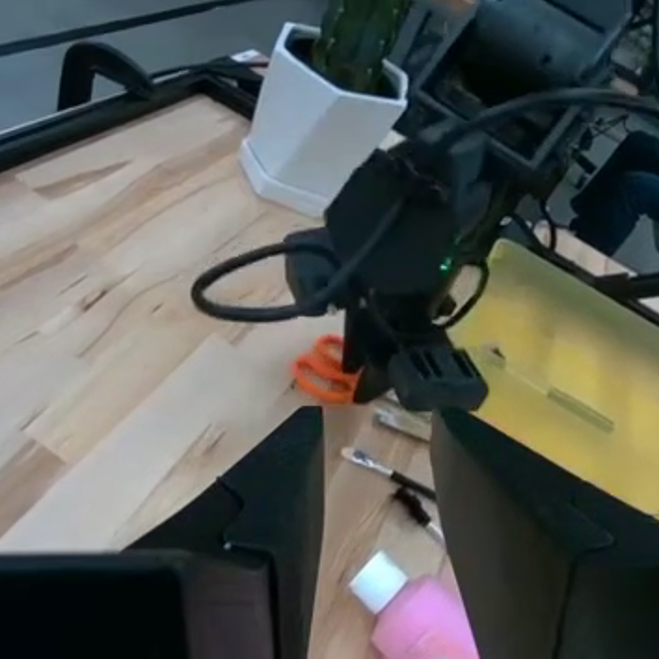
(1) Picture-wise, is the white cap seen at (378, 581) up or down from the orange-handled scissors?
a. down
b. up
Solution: a
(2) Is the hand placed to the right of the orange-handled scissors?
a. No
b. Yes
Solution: b
